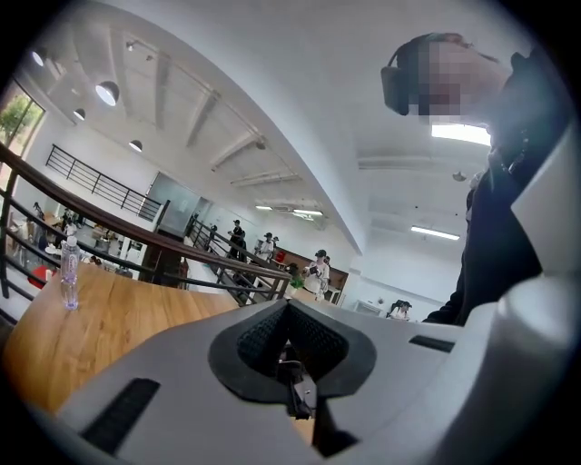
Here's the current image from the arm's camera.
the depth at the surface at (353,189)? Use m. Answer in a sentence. Looking through the camera, the surface at (353,189) is about 2.4 m away.
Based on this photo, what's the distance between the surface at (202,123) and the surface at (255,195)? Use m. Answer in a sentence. The Euclidean distance from the surface at (202,123) to the surface at (255,195) measures 3.7 m.
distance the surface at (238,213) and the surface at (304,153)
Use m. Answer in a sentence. Between the surface at (238,213) and the surface at (304,153), the distance is 5.5 m.
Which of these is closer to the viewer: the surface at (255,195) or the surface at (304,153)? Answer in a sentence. Comparing the surface at (255,195) and the surface at (304,153), the smaller distance from the camera belongs to the surface at (304,153).
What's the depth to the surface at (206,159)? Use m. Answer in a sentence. By my estimate, the surface at (206,159) is 4.7 m from the camera.
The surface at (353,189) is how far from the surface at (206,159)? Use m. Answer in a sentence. As the crow flies, the surface at (206,159) to the surface at (353,189) is 5.5 m.
